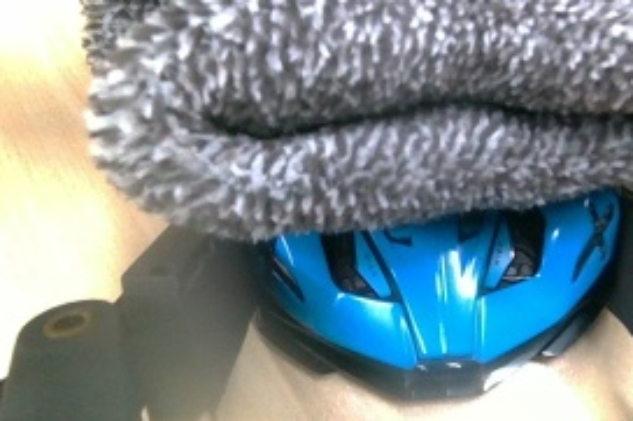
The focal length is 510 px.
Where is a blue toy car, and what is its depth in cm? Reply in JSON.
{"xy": [417, 305], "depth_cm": 8.4}
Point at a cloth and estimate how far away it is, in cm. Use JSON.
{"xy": [333, 94], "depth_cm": 5.0}
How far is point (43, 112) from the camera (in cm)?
12.9
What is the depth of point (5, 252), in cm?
10.9
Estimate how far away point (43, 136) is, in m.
0.125
